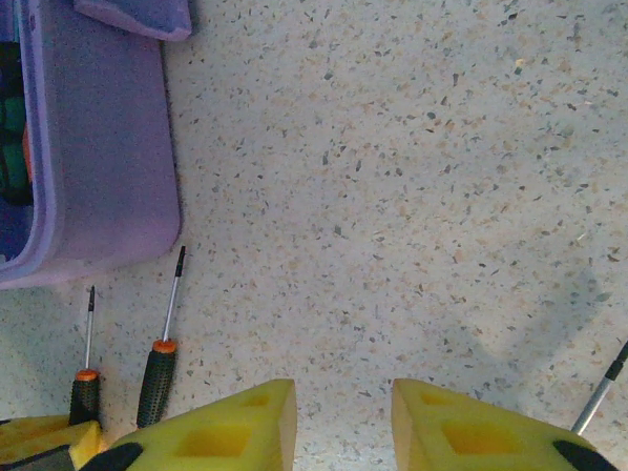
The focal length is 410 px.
hey which is nearer the gripper tips, the thin-shafted screwdriver @ 85,400 or the black-and-yellow screwdriver @ 160,369? the black-and-yellow screwdriver
